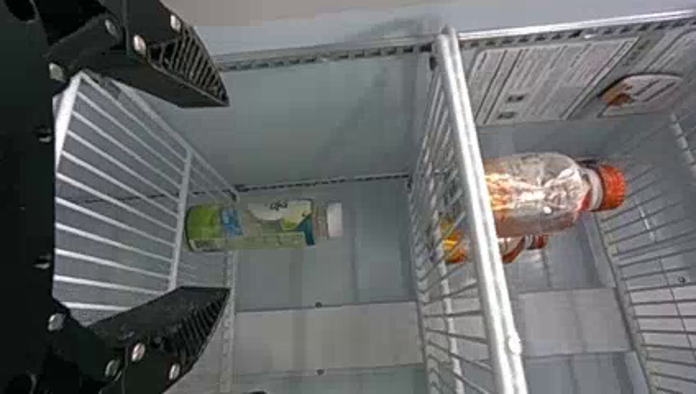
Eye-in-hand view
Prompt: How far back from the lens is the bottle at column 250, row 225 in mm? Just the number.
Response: 391

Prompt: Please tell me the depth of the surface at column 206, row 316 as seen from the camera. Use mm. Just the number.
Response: 157

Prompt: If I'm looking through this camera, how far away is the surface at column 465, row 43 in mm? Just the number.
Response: 300

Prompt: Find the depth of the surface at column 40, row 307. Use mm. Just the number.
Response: 82

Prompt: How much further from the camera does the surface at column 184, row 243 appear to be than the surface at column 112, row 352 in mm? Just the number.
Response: 295

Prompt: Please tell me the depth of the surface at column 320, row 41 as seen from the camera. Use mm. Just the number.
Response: 295

